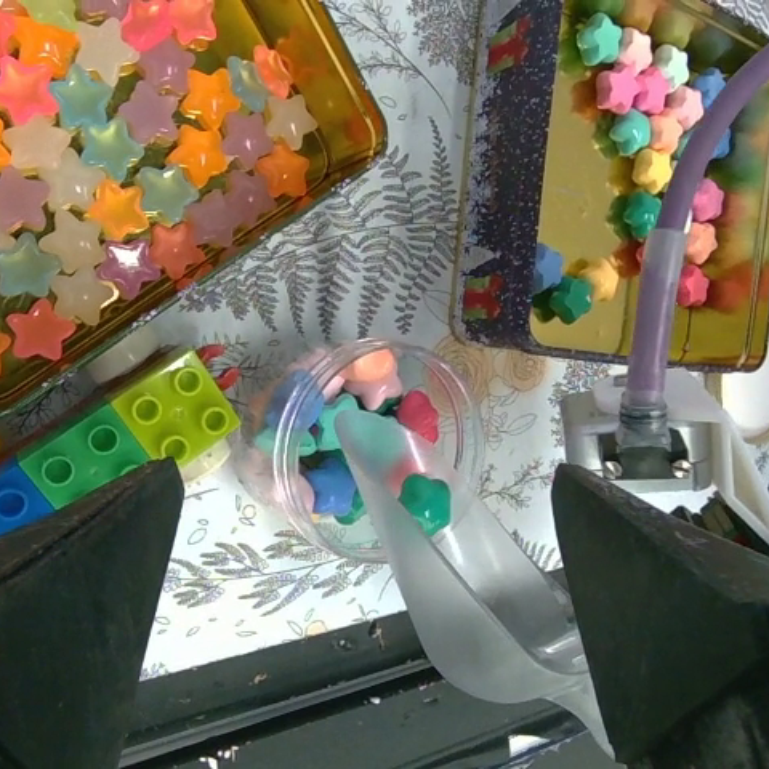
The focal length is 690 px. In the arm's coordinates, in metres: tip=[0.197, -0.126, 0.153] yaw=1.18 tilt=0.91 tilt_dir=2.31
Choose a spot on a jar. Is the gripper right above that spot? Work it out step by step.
Jar: at (274, 481)
Going straight down, the gripper lands at: (225, 426)
Offset right in the picture ≈ 0.017 m
Offset up in the picture ≈ -0.020 m
Picture right, in the arm's axes = (cos(yaw), sin(yaw)) = (cos(1.18), sin(1.18)) = (0.381, 0.925)
Picture up, in the arm's axes = (-sin(yaw), cos(yaw)) = (-0.925, 0.381)
Move = offset right * picture right + offset up * picture up = 0.017 * (0.381, 0.925) + (-0.020) * (-0.925, 0.381) = (0.025, 0.008) m
Target = tip + move = (0.197, -0.126) + (0.025, 0.008) = (0.222, -0.118) m
Distance to move = sqrt(0.025^2 + 0.008^2) = 0.026 m
Lined up (within 0.02 m)? 0.026 >= 0.02, so no
